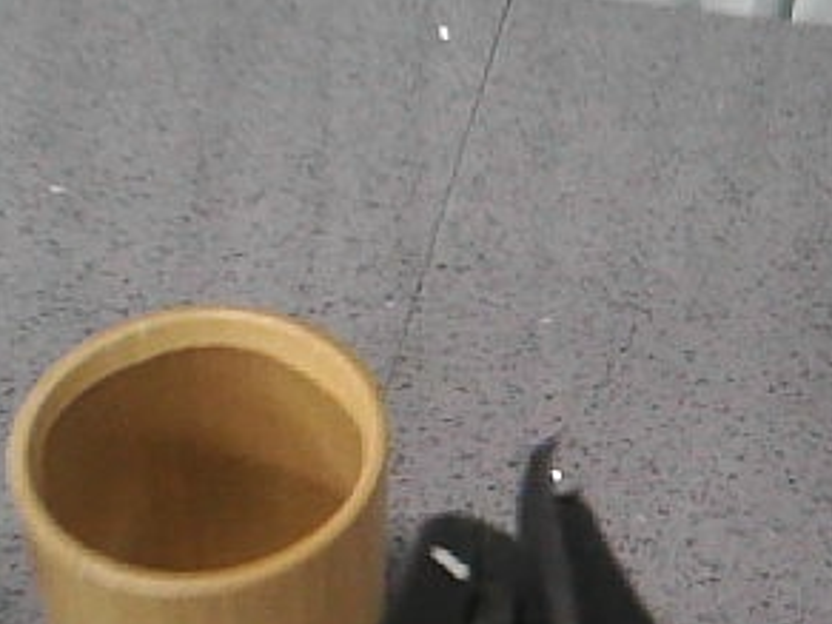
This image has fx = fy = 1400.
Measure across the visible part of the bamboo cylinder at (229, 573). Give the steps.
Actual size ≈ 7.6 cm
Edges: (49, 622), (382, 532)
Size in the image = √((382 - 49)² + (622 - 532)²) = 345 px
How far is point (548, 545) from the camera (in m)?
0.104
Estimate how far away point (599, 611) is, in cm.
9.3
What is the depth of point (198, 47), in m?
0.654
